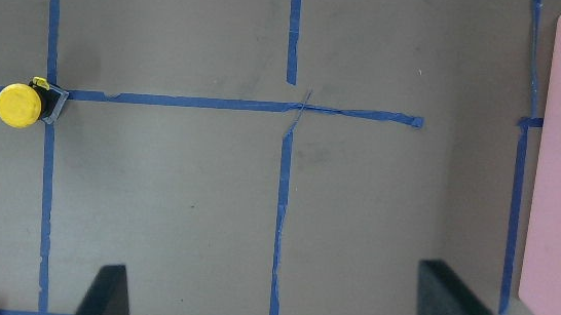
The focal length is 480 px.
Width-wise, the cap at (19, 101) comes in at 4 centimetres.
